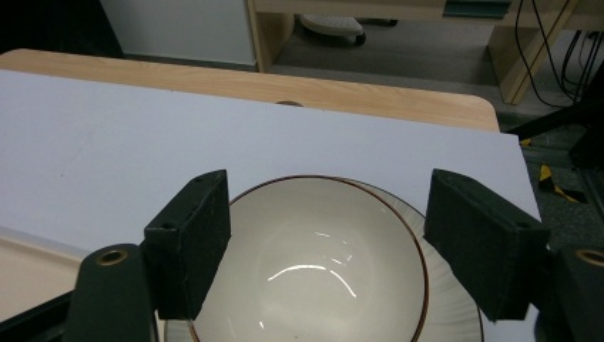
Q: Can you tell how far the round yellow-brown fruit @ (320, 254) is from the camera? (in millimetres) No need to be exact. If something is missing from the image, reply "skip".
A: skip
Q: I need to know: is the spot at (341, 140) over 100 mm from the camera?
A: Yes
